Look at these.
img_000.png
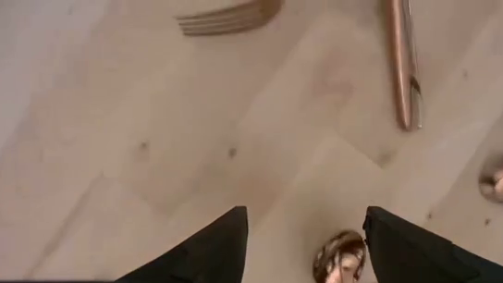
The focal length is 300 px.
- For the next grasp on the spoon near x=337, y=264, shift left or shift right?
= right
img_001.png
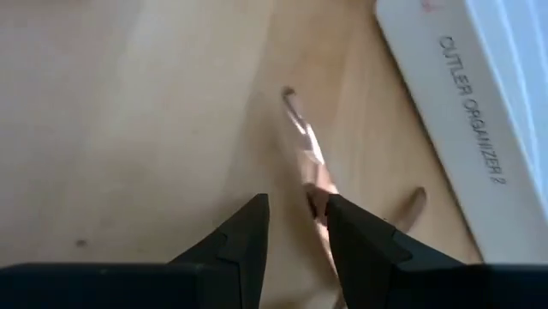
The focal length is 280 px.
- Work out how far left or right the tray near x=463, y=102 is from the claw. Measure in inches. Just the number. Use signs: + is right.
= 3.5
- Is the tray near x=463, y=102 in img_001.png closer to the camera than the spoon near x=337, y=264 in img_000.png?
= Yes.
